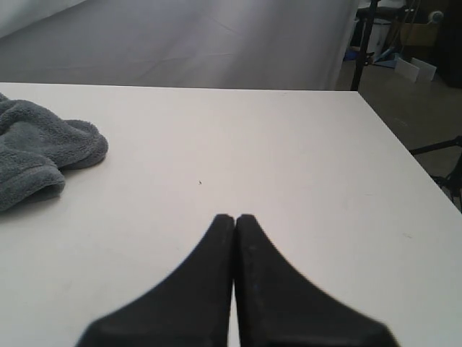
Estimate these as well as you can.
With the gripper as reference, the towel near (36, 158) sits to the left.
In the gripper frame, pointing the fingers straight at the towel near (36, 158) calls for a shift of 19.5 centimetres to the left and 5.3 centimetres down.
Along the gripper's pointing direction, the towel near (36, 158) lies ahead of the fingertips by 24.3 centimetres.
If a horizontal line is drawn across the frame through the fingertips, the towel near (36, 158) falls above it.
